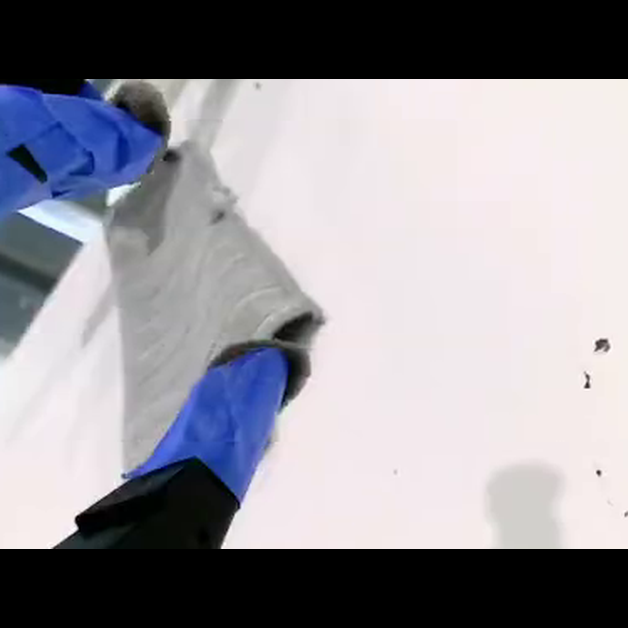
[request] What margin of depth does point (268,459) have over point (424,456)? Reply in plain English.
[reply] Roughly 2.8 inches farther from the camera.
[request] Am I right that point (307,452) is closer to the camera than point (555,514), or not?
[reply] Nope
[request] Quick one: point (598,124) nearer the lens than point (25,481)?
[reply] Yep
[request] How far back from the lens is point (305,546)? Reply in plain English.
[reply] Point (305,546) sits about 9.3 inches away.
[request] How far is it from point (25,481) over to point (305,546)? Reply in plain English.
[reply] Around 16.0 inches, point to point.
